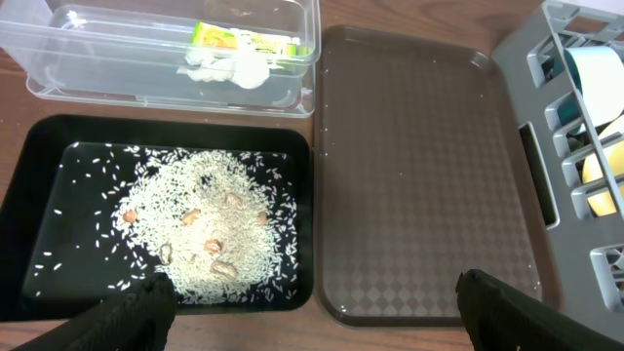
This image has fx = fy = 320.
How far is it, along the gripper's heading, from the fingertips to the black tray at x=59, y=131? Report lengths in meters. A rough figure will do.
It's 0.24 m.
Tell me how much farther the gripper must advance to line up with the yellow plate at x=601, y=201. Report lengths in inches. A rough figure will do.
Roughly 9 in.
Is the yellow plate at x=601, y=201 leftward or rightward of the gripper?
The yellow plate at x=601, y=201? right.
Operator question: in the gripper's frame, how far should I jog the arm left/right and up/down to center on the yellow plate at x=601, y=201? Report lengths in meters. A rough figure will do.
The gripper should go 0.31 m right and 0.10 m down.
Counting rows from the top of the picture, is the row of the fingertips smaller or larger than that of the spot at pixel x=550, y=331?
The row number is smaller for the fingertips.
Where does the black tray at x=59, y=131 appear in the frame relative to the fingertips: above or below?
In the frame, the black tray at x=59, y=131 is above the fingertips.
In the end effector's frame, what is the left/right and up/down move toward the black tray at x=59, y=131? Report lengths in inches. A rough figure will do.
The alignment correction needed for the black tray at x=59, y=131 in the gripper frame is 10 in left and 1 in down.
